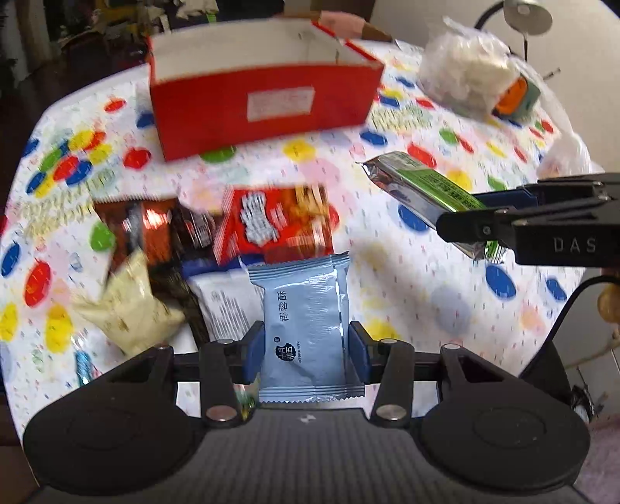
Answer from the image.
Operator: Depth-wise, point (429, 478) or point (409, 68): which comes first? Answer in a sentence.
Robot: The closer one is point (429, 478).
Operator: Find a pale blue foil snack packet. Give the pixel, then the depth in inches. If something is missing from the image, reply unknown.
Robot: (304, 321), 5.9 in
